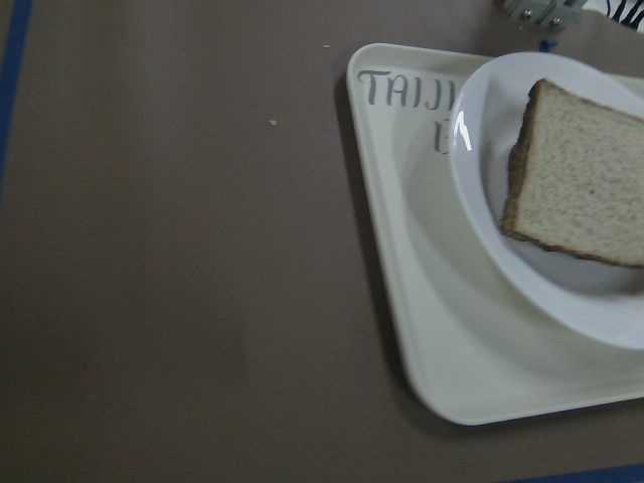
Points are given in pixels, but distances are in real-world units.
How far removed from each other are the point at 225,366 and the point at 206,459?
4.4 cm

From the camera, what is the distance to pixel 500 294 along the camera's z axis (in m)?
0.30

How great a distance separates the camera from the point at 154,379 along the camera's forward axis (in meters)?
0.23

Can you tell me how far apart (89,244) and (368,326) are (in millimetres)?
157

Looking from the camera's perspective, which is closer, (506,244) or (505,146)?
(506,244)

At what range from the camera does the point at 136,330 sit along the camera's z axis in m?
0.23

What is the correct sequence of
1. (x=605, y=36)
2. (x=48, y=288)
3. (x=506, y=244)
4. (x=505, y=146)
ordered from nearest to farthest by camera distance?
(x=48, y=288) < (x=506, y=244) < (x=505, y=146) < (x=605, y=36)

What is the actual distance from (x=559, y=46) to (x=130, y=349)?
0.43 m

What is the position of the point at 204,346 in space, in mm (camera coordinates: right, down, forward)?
(-60, 53, 240)

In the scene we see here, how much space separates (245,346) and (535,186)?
20.8cm

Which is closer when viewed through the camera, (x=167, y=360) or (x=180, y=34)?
(x=167, y=360)

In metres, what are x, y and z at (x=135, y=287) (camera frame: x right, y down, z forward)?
(-0.096, 0.023, 0.241)

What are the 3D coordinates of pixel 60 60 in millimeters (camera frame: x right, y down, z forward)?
(-153, -107, 272)

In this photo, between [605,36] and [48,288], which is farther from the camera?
[605,36]

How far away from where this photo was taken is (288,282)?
26.6 cm

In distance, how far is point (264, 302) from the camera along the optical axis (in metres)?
0.26

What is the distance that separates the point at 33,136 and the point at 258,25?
0.16 meters

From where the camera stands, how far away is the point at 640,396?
29.9cm

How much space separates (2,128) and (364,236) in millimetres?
210

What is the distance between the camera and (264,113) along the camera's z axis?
0.990ft

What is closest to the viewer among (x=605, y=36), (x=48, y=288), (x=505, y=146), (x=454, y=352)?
(x=48, y=288)

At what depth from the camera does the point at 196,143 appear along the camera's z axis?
28.0 cm

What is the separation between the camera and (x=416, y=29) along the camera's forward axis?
37.0 cm
